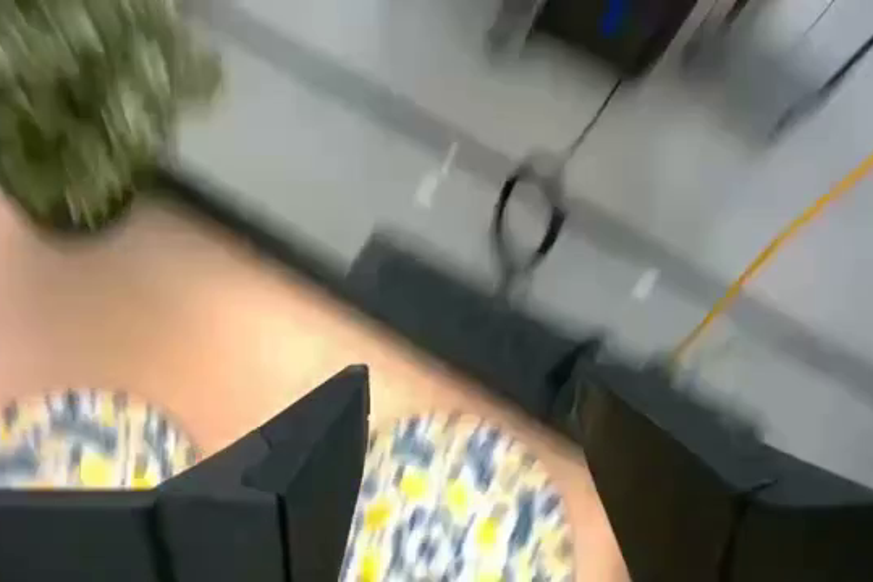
Before approaching the potted plant, how far must I move horizontally and vertically to be lined up? Reply in plain English. Relative to where the gripper currently aims, the potted plant lies 15.9 cm to the left and 6.1 cm up.
How far does the TCP still need to travel forward to reach the level of the potted plant? Reply in plain English. The potted plant lies ahead of the gripper tips, along the gripper axis, by 12.9 cm.
